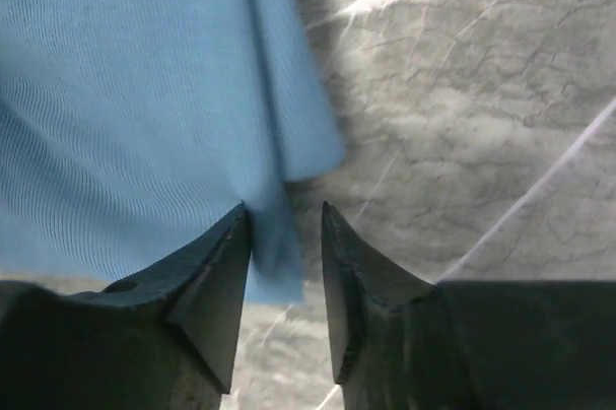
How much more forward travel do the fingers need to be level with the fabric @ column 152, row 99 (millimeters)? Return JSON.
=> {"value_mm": 35}
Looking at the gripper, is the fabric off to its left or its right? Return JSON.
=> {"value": "left"}
